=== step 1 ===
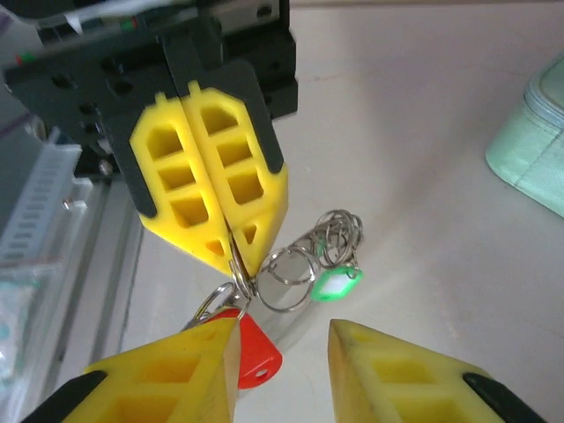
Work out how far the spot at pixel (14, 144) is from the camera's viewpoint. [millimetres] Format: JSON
{"answer_mm": 392}
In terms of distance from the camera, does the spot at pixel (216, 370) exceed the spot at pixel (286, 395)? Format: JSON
{"answer": false}
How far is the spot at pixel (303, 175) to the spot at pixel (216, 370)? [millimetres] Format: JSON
{"answer_mm": 309}
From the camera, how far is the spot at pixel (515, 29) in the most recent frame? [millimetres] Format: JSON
{"answer_mm": 537}
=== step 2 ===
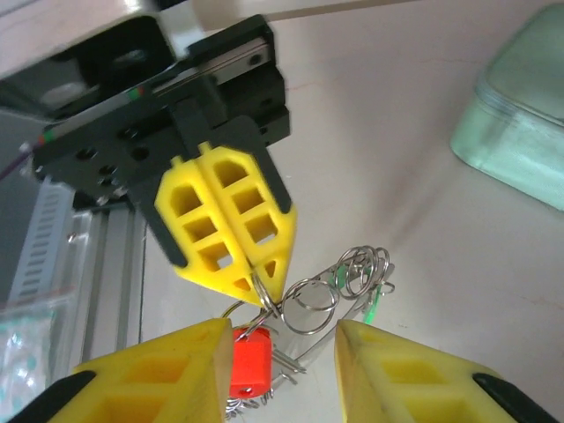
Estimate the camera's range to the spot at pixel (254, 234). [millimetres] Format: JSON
{"answer_mm": 136}
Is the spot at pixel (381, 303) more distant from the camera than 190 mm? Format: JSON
{"answer": true}
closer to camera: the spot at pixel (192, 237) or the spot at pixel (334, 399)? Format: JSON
{"answer": "spot at pixel (192, 237)"}
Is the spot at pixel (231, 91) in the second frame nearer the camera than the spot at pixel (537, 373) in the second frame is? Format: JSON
{"answer": true}
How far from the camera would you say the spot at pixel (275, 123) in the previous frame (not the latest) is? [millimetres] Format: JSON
{"answer_mm": 412}
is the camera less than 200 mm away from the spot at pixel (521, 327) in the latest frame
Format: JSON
{"answer": false}
